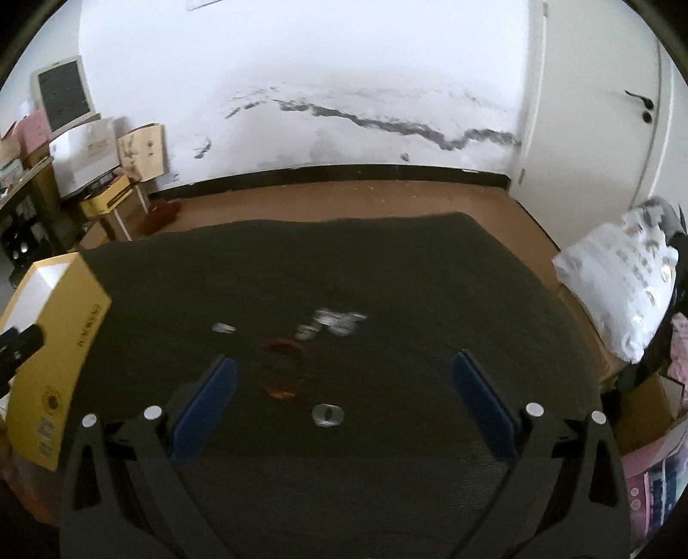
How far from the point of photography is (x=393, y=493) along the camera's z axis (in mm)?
161

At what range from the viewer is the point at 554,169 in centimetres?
99.4

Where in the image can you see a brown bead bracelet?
(286, 366)

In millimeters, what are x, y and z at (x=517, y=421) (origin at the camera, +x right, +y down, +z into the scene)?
(51, 41, 58)

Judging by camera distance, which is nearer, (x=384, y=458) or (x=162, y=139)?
(x=384, y=458)

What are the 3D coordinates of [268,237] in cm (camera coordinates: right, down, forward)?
(-12.1, -7.0, 39.6)

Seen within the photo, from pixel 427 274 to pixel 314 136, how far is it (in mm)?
1294

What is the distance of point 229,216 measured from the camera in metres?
1.292

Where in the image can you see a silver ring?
(328,415)

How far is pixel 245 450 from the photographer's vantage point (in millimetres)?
187

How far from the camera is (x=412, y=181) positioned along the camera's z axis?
151.5cm

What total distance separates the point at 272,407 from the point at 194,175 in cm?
167.7

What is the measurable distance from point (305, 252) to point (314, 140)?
4.028 ft

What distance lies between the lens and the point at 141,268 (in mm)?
358

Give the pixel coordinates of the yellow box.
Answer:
(56, 344)

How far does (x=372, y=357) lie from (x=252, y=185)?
59.95 inches

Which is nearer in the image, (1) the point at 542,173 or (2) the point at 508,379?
(2) the point at 508,379

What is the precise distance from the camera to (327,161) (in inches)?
56.07

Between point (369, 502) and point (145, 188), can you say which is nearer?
point (369, 502)

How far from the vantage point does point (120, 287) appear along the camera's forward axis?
0.325 metres

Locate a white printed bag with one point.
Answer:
[619,280]
